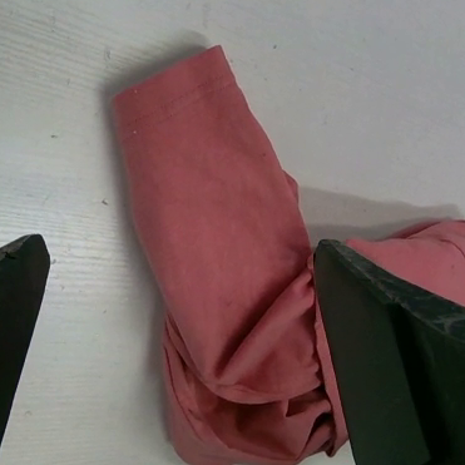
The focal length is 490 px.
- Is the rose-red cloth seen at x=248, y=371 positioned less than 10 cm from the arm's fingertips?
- No
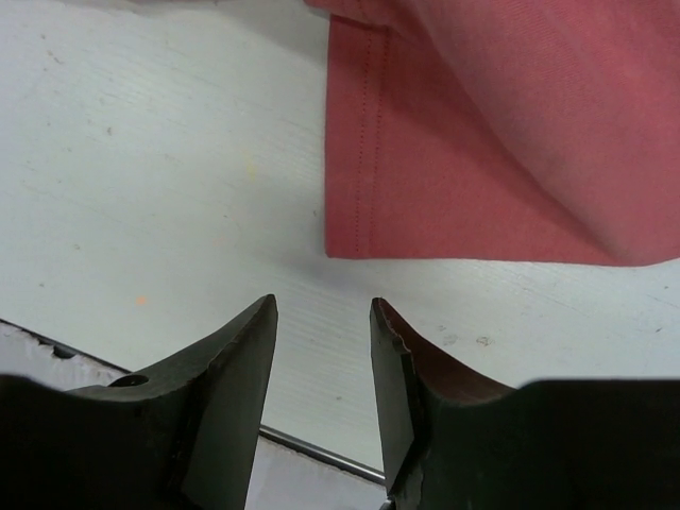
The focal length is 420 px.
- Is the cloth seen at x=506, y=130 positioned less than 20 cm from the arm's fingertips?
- Yes
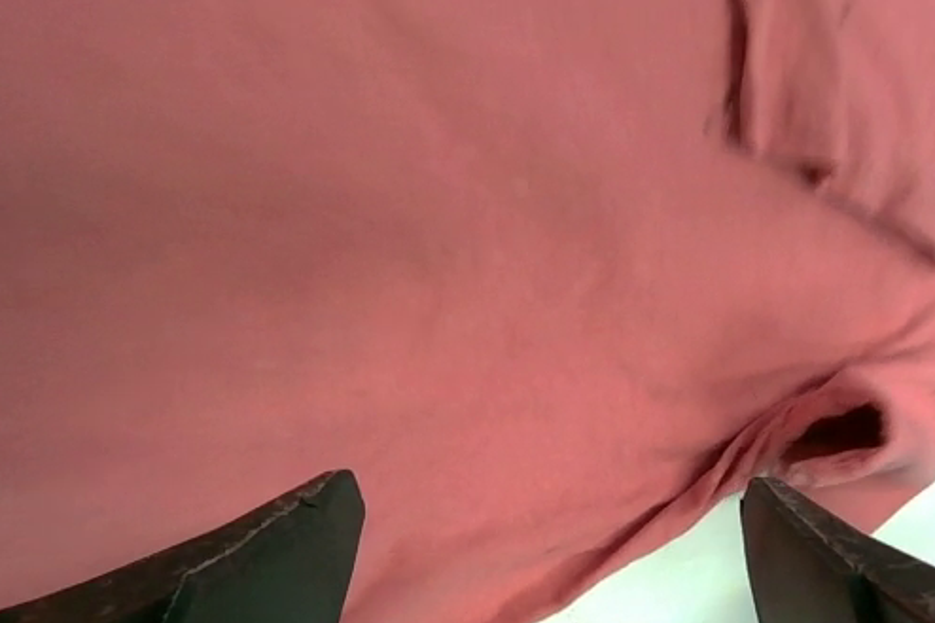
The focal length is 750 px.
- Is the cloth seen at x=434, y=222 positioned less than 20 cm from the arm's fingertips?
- Yes
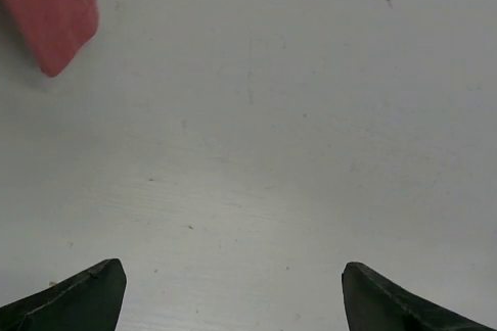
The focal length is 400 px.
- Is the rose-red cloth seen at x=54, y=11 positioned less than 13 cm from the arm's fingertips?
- No
